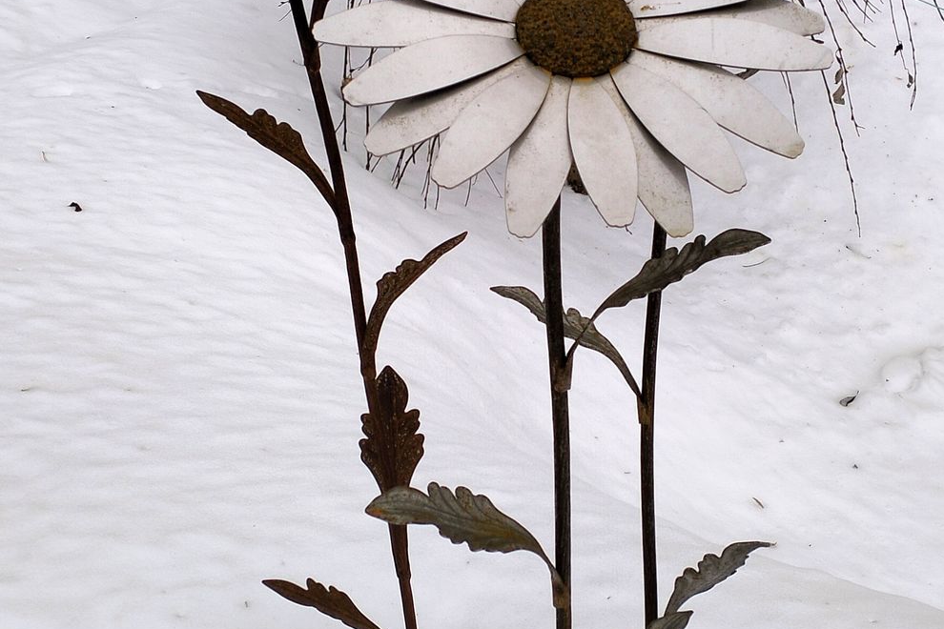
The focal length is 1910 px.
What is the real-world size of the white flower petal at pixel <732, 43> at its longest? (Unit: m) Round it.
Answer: 0.2
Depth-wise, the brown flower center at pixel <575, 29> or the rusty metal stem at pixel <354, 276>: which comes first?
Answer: brown flower center
